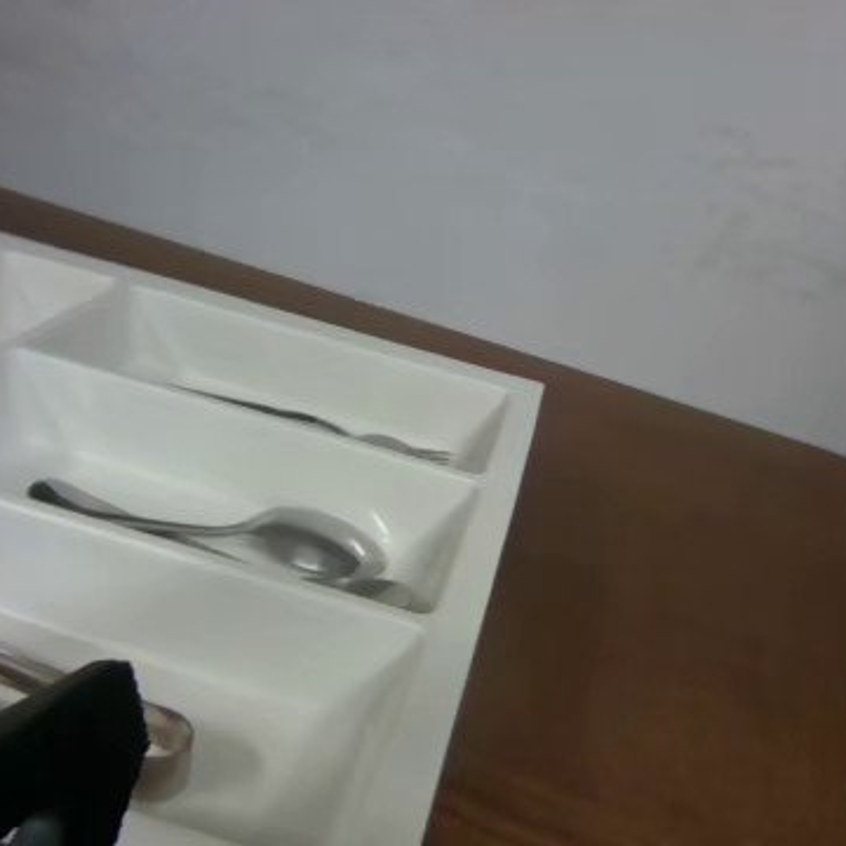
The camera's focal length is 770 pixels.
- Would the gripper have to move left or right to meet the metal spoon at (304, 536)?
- Left
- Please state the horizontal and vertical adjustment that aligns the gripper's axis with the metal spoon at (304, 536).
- Left by 3.7 in / down by 5.1 in
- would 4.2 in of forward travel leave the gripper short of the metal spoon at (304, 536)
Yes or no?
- Yes
